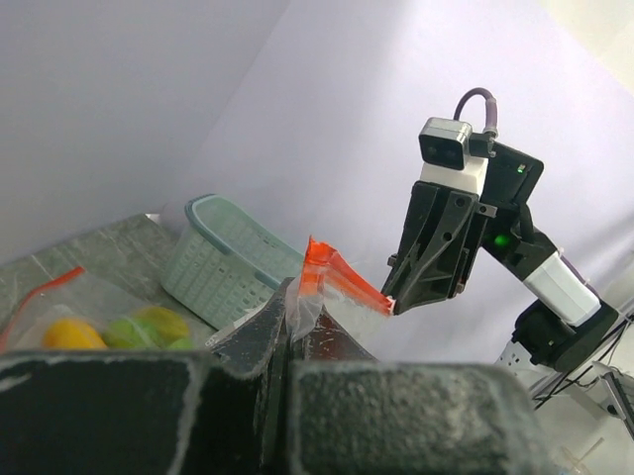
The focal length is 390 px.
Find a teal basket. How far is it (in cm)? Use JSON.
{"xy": [228, 266], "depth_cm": 68.0}
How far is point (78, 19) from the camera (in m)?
0.405
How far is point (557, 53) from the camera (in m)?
0.809
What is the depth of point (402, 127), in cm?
86.4
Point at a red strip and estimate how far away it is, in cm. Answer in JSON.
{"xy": [77, 271], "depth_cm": 64.1}
